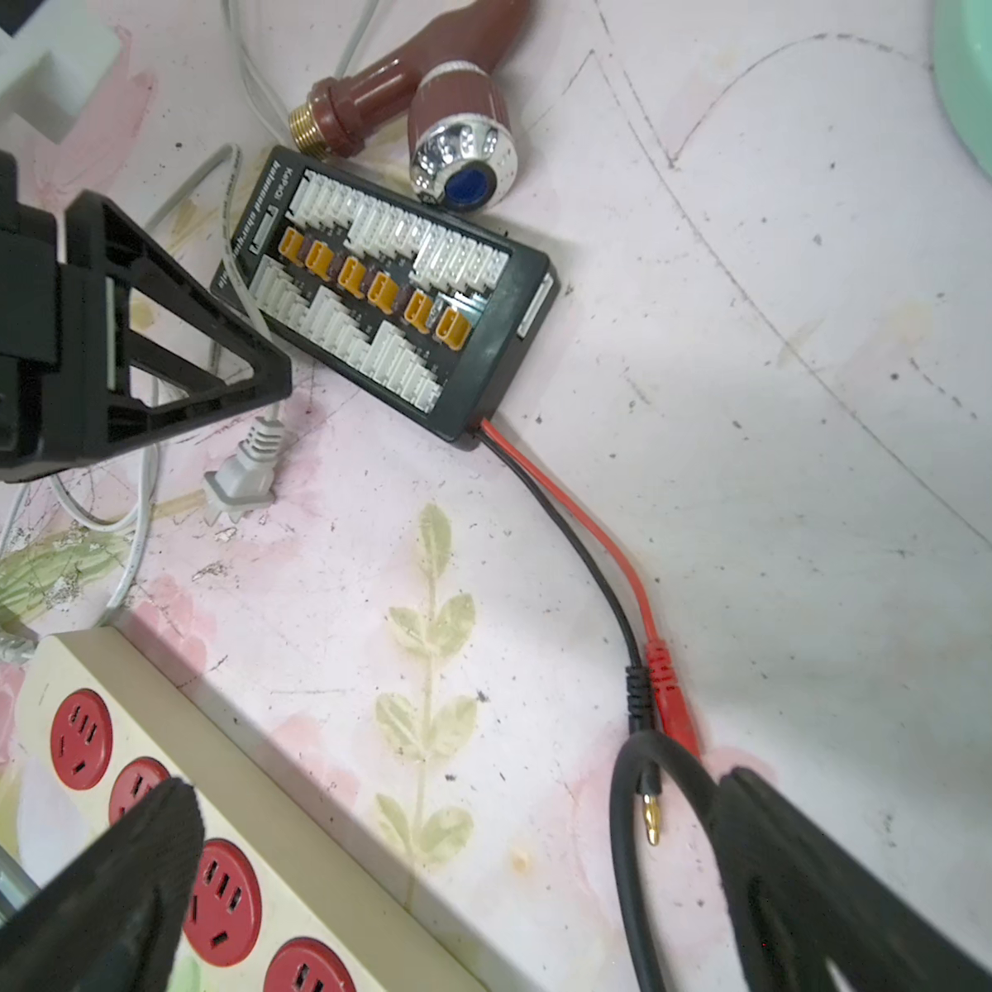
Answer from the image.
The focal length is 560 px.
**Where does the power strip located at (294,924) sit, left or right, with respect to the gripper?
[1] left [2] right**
1

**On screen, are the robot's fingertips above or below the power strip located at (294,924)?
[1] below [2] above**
2

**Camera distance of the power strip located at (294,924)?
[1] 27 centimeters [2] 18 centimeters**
2

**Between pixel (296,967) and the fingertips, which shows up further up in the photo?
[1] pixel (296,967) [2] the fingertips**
2

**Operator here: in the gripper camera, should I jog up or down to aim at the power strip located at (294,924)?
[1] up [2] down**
2

